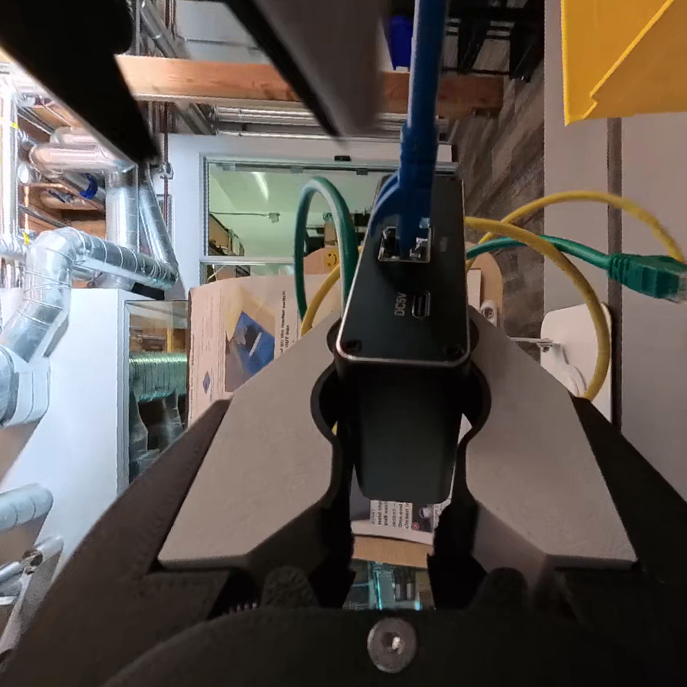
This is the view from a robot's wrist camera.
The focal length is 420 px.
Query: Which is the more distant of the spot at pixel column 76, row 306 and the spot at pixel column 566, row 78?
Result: The spot at pixel column 76, row 306.
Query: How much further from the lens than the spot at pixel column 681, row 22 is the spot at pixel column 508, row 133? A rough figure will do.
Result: 241 centimetres.
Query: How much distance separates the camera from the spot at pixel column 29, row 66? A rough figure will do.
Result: 7 centimetres.
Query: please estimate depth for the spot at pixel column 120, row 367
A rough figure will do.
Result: 282 centimetres.
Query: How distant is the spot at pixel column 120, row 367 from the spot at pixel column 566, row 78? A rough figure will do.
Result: 293 centimetres.
